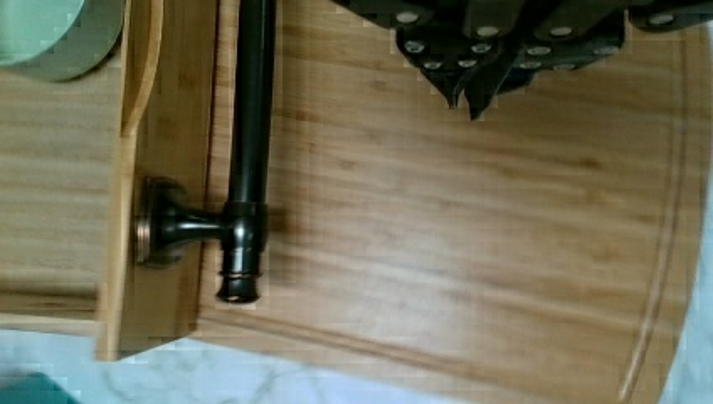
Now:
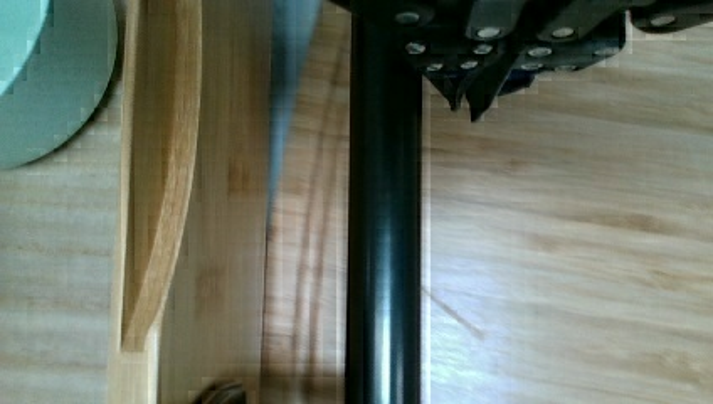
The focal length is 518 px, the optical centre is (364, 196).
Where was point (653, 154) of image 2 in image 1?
[310, 76]
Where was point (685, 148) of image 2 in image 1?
[328, 73]
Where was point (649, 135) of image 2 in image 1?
[309, 65]
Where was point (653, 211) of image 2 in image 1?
[307, 109]
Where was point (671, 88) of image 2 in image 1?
[324, 38]
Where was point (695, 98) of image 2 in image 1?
[337, 43]
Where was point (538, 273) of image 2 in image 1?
hidden
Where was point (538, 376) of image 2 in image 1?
hidden
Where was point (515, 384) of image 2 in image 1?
hidden
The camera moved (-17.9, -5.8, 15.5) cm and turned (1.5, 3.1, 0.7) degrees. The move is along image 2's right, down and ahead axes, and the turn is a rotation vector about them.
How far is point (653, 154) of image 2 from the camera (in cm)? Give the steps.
In image 1: (310, 76)
Lens distortion: small
Without the rotation = (310, 76) rotated by (-1.5, -3.1, -0.7) degrees = (280, 90)
Shift in x = 280 - 653 = -373 px
Pixels from centre = 280 - 364 = -84 px
Depth = (focal length · move right - pixels from centre · move ahead) / shift = (518 · (-17.9) - (-84) · 15.5) / (-373) = (-9272.2 - (-1302)) / (-373) = -7970.2 / (-373) = 21.4 cm
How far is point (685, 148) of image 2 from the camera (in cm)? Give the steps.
In image 1: (328, 73)
Lens distortion: small
Without the rotation = (328, 73) rotated by (-1.5, -3.1, -0.7) degrees = (299, 87)
Shift in x = 299 - 685 = -386 px
Pixels from centre = 299 - 364 = -65 px
Depth = (focal length · move right - pixels from centre · move ahead) / shift = (518 · (-17.9) - (-65) · 15.5) / (-386) = (-9272.2 - (-1007.5)) / (-386) = -8264.7 / (-386) = 21.4 cm
